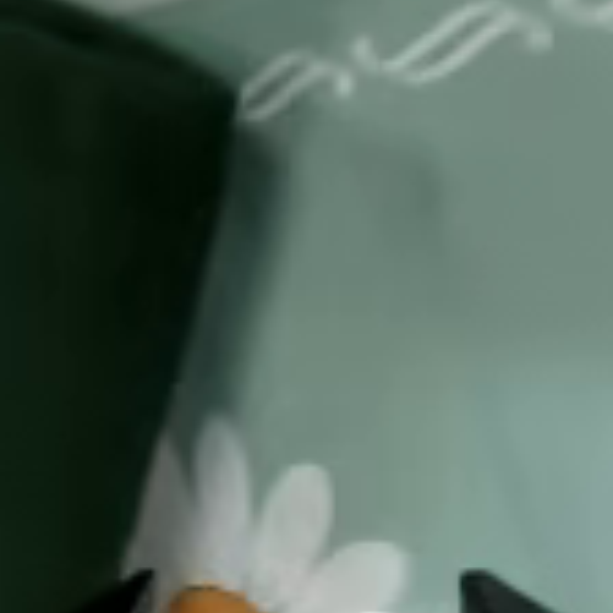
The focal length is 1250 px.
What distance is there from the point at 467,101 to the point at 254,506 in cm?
10.2

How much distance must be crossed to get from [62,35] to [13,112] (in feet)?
0.057

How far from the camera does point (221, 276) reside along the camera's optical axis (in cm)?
24.4

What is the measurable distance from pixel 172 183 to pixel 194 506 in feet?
0.246

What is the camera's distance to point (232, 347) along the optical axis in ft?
0.818

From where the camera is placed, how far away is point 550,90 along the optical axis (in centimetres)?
19.3

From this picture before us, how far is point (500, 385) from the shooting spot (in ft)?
0.708

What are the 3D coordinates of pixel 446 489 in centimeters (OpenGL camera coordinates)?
(2.6, -3.4, -23.0)

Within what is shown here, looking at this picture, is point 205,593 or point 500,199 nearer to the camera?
point 500,199

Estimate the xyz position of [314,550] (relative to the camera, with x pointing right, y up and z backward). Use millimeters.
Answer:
(2, -50, -255)

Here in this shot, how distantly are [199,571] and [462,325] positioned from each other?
99mm

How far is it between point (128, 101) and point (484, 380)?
8.3 centimetres

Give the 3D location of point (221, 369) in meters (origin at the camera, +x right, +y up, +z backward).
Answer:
(-0.017, -0.013, -0.253)

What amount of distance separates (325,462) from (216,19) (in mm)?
86

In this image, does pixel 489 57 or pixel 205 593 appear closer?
pixel 489 57

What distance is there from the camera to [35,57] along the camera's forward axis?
0.774 ft

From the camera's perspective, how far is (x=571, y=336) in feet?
0.669

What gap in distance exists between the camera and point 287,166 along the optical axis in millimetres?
226

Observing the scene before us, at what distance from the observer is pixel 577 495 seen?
21.3cm

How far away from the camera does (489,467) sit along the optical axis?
8.77 inches
